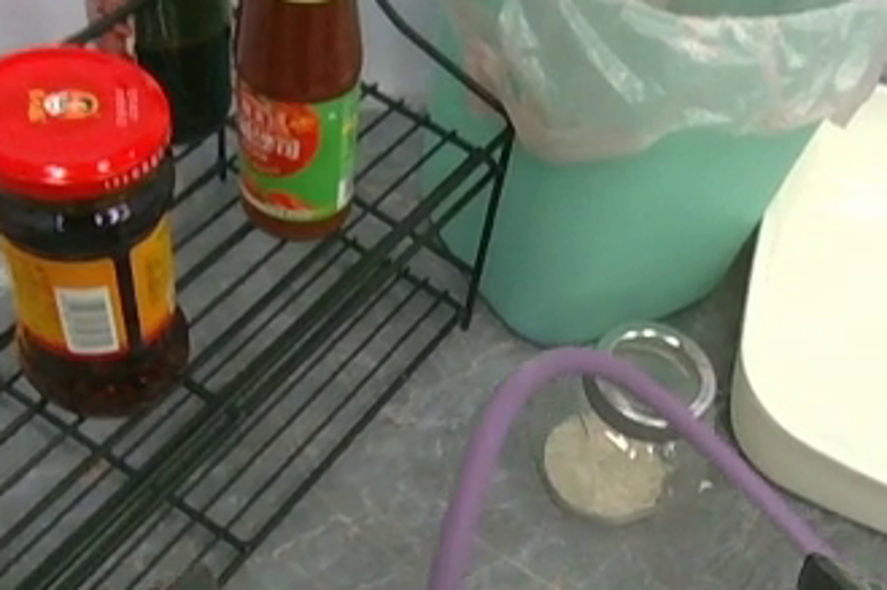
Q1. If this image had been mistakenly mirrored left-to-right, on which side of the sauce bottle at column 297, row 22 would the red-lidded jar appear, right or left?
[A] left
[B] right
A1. B

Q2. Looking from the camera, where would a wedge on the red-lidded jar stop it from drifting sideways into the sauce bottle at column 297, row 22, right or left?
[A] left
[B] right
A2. B

